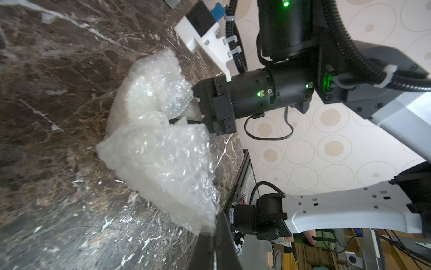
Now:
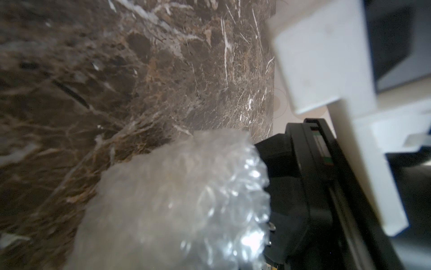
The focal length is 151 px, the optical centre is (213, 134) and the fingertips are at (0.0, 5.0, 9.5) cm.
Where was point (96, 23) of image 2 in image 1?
[89, 44]
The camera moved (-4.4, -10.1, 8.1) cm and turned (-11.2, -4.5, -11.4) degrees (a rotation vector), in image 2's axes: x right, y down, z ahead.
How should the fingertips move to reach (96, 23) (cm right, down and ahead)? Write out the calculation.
Match in image 1: (89, 44)
Lens distortion: small, but non-square pixels can throw off triangulation
Depth by eye ≈ 7.8 cm
Right of the camera ≈ -6.1 cm
Down from the camera ≈ -5.4 cm
From the fingertips = (right, down, depth) − fingertips = (-6.1, -5.4, 7.8) − (0.0, 5.0, 9.5) = (-6.1, -10.4, -1.7) cm
Is that point where the fingertips would close? no
